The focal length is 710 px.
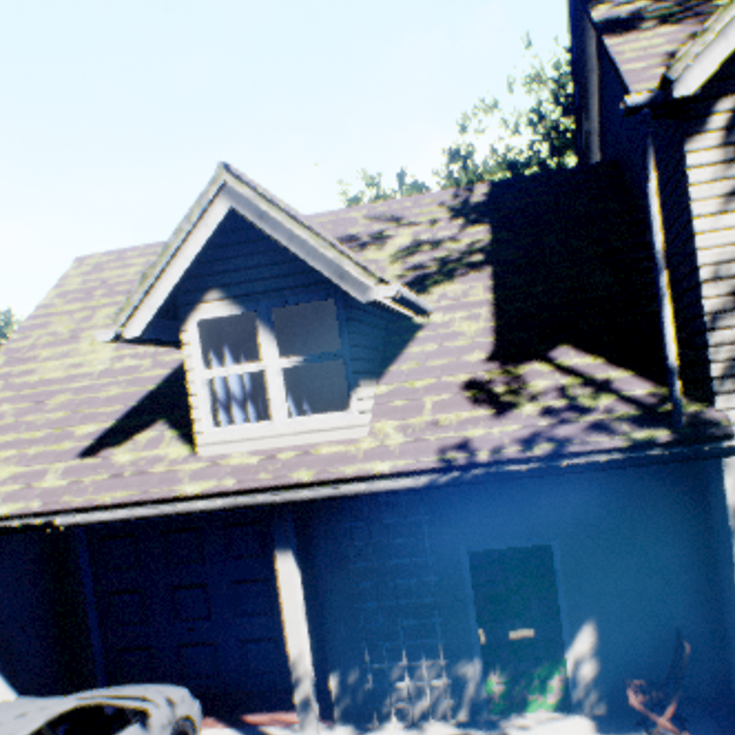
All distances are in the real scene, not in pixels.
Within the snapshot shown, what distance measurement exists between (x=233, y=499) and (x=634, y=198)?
24.7ft

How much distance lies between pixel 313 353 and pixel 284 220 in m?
1.64

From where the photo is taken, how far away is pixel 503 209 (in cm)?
1188

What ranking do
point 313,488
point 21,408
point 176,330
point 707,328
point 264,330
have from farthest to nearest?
point 21,408 > point 176,330 > point 264,330 > point 313,488 > point 707,328

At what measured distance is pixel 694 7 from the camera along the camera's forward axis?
883 centimetres

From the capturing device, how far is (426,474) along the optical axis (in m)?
7.62

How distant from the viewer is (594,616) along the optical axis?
847 cm

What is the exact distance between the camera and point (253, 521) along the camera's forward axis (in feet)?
36.2

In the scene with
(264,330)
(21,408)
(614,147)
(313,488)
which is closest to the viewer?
(313,488)

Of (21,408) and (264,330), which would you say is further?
(21,408)

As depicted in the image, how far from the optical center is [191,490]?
8246 mm

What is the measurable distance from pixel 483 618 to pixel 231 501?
3.61 metres

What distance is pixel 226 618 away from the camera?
1110 cm

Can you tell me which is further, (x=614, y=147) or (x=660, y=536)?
(x=614, y=147)

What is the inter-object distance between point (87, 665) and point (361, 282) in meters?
8.29

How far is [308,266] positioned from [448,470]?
2.88 metres

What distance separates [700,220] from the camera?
715 centimetres

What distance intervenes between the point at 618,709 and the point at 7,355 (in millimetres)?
10720

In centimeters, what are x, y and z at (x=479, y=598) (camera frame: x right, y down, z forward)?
(146, 302, 889)

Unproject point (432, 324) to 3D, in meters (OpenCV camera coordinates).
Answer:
(0.92, -0.55, 9.69)

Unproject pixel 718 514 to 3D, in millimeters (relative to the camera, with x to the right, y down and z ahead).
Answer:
(3887, 1642, 7442)

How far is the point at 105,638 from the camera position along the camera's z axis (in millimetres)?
11612

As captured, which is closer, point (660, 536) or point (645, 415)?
point (645, 415)
